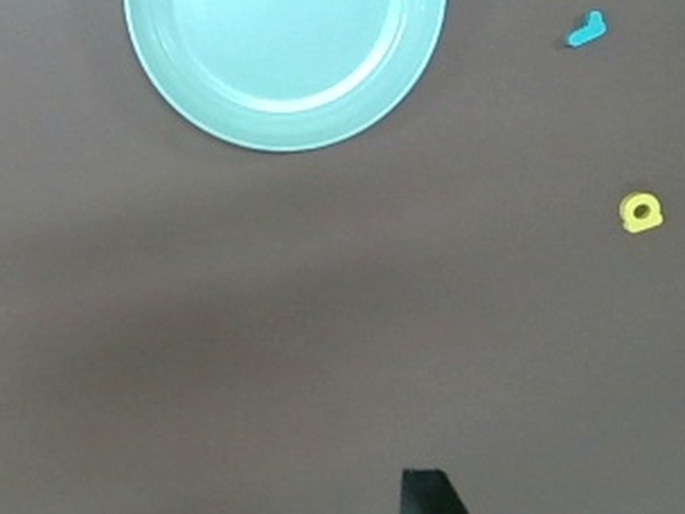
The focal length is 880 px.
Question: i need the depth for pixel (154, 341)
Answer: 591mm

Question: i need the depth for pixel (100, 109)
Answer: 543mm

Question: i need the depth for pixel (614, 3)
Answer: 585mm

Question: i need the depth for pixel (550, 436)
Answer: 662mm

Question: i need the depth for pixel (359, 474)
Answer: 645mm

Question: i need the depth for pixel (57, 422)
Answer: 595mm

